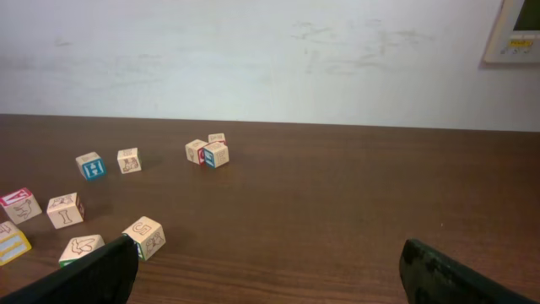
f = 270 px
> Is the bird block at x=19, y=203 positioned to the left or right of the gripper in this frame?
Left
> Looking down the gripper's axis, how far ahead of the tips is the bird block at x=19, y=203?
21.3 cm
